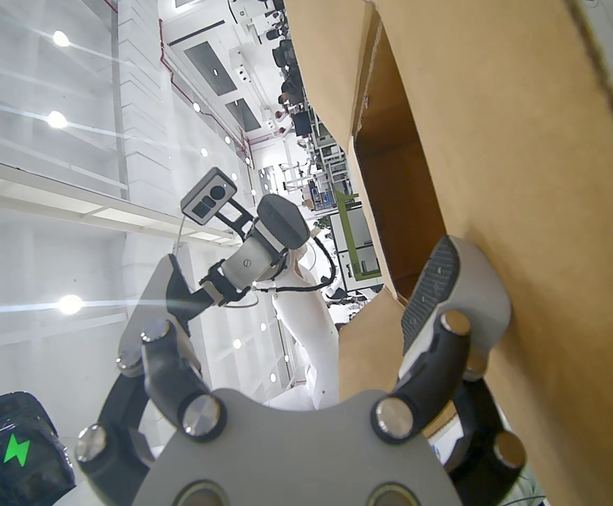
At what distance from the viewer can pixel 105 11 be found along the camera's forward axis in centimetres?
361.6

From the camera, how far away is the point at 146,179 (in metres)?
3.999

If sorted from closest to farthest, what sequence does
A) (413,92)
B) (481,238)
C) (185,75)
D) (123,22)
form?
(481,238) < (413,92) < (123,22) < (185,75)

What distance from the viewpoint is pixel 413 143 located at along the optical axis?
41.5 centimetres

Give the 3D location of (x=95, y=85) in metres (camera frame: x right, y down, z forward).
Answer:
(-3.229, -2.554, 3.517)

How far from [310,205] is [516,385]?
583.8 cm

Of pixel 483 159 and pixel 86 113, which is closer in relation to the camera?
pixel 483 159

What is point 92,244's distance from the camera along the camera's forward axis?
335.2 centimetres

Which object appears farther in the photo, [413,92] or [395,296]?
[395,296]

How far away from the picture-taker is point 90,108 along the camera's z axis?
342.6cm

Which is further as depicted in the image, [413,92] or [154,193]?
[154,193]

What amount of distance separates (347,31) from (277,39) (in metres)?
4.061

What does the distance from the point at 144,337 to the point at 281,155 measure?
6.343 metres

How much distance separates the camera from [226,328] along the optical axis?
5.307 meters

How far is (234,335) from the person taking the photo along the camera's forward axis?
17.967ft

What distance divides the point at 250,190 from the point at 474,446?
6.705 m

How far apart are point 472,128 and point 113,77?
5.691 metres

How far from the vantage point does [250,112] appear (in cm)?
579.2

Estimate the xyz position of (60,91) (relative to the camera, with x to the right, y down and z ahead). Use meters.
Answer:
(-3.318, -2.164, 3.038)

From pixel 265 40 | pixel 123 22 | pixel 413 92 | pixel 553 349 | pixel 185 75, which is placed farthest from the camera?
pixel 185 75

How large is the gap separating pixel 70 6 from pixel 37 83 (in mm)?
1521

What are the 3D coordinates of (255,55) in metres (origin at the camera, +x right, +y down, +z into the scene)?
(-1.025, -3.892, 4.695)

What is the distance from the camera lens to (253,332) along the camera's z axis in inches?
239.61
